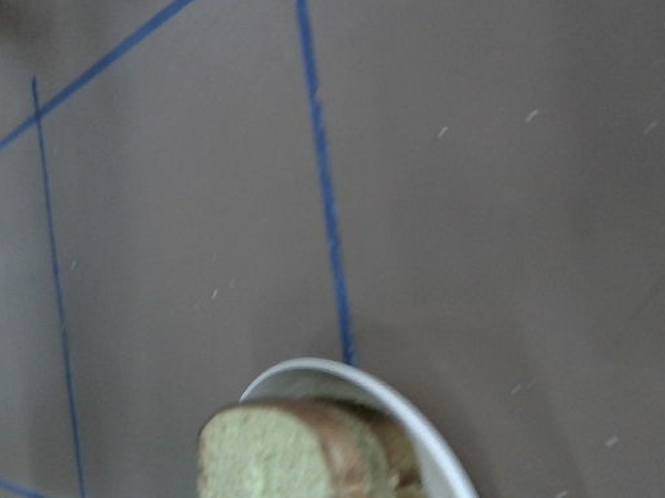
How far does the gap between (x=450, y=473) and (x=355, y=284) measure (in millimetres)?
111

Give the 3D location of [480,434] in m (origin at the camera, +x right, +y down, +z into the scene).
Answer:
(0.069, 0.087, 0.288)

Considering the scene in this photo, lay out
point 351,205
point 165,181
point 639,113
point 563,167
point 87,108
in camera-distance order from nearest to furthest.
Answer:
point 639,113 → point 563,167 → point 351,205 → point 165,181 → point 87,108

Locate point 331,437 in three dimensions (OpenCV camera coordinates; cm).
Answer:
(0.0, 8.6, 28.5)

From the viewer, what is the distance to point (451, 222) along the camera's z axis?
288 mm

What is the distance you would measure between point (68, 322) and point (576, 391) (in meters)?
0.510

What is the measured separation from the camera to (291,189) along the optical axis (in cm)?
36.6

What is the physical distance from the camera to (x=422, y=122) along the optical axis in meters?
0.294

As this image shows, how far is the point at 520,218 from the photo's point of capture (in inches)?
10.32

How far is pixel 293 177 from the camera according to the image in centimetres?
36.4

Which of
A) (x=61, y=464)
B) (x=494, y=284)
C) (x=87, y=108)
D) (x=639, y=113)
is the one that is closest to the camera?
(x=639, y=113)

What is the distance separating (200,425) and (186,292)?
0.098 metres

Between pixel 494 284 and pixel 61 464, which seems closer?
pixel 494 284

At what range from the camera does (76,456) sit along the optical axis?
24.80 inches

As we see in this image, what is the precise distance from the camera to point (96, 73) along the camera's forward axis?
1.738 ft

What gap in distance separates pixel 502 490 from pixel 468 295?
0.294 ft

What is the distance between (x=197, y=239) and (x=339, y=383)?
17.3 centimetres

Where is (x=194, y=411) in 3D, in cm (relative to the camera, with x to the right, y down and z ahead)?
(-10.2, 12.0, 46.6)

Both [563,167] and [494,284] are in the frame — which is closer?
[563,167]

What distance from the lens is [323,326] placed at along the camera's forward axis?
1.172ft

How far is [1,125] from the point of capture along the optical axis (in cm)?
70.4

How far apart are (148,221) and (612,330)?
0.362 meters

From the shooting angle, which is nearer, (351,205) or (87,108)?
(351,205)
